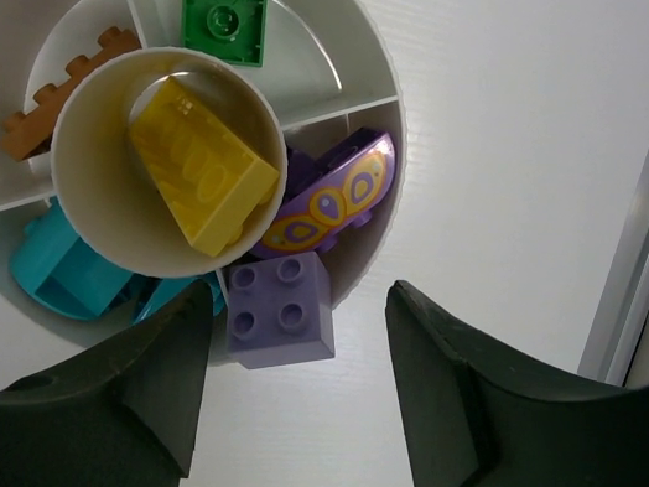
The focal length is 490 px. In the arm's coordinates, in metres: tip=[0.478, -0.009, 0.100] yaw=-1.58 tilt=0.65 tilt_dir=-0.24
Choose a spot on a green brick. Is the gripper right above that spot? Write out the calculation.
Green brick: at (224, 19)
Spot straight below the gripper: (296, 286)
Gap right in the picture: about -0.018 m
Gap up in the picture: about 0.089 m
Picture right, in the arm's axes = (cos(yaw), sin(yaw)) = (cos(-1.58), sin(-1.58)) = (-0.009, -1.000)
Picture up, in the arm's axes = (-sin(yaw), cos(yaw)) = (1.000, -0.009)
Move = gap right * picture right + gap up * picture up = -0.018 * (-0.009, -1.000) + 0.089 * (1.000, -0.009) = (0.089, 0.017) m
Goal = tip + move = (0.478, -0.009) + (0.089, 0.017) = (0.567, 0.008) m
Length of the move = sqrt(0.089^2 + 0.017^2) = 0.091 m
Lined up (within 0.02 m)? 0.091 >= 0.02, so no
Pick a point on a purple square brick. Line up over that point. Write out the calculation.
Purple square brick: at (280, 311)
Spot straight below the gripper: (296, 286)
Gap right in the picture: about -0.006 m
Gap up in the picture: about -0.006 m
Picture right, in the arm's axes = (cos(yaw), sin(yaw)) = (cos(-1.58), sin(-1.58)) = (-0.009, -1.000)
Picture up, in the arm's axes = (-sin(yaw), cos(yaw)) = (1.000, -0.009)
Move = gap right * picture right + gap up * picture up = -0.006 * (-0.009, -1.000) + (-0.006) * (1.000, -0.009) = (-0.006, 0.006) m
Goal = tip + move = (0.478, -0.009) + (-0.006, 0.006) = (0.472, -0.003) m
Length of the move = sqrt((-0.006)^2 + 0.006^2) = 0.008 m
Lined up before moving (within 0.02 m)? 0.008 < 0.02, so yes
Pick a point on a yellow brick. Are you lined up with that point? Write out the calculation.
Yellow brick: at (201, 181)
Spot straight below the gripper: (296, 286)
Gap right in the picture: about -0.027 m
Gap up in the picture: about 0.034 m
Picture right, in the arm's axes = (cos(yaw), sin(yaw)) = (cos(-1.58), sin(-1.58)) = (-0.009, -1.000)
Picture up, in the arm's axes = (-sin(yaw), cos(yaw)) = (1.000, -0.009)
Move = gap right * picture right + gap up * picture up = -0.027 * (-0.009, -1.000) + 0.034 * (1.000, -0.009) = (0.034, 0.027) m
Goal = tip + move = (0.478, -0.009) + (0.034, 0.027) = (0.512, 0.018) m
Length of the move = sqrt(0.034^2 + 0.027^2) = 0.043 m
Lined up (within 0.02 m)? 0.043 >= 0.02, so no
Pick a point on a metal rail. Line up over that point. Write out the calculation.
Metal rail: at (648, 202)
Spot straight below the gripper: (296, 286)
Gap right in the picture: about 0.245 m
Gap up in the picture: about -0.005 m (measured parallel to the ground, though from here the point appears above the landing spot)
Picture right, in the arm's axes = (cos(yaw), sin(yaw)) = (cos(-1.58), sin(-1.58)) = (-0.009, -1.000)
Picture up, in the arm's axes = (-sin(yaw), cos(yaw)) = (1.000, -0.009)
Move = gap right * picture right + gap up * picture up = 0.245 * (-0.009, -1.000) + (-0.005) * (1.000, -0.009) = (-0.007, -0.245) m
Goal = tip + move = (0.478, -0.009) + (-0.007, -0.245) = (0.471, -0.254) m
Length of the move = sqrt((-0.007)^2 + (-0.245)^2) = 0.245 m
Lined up before moving (within 0.02 m)? 0.245 >= 0.02, so no
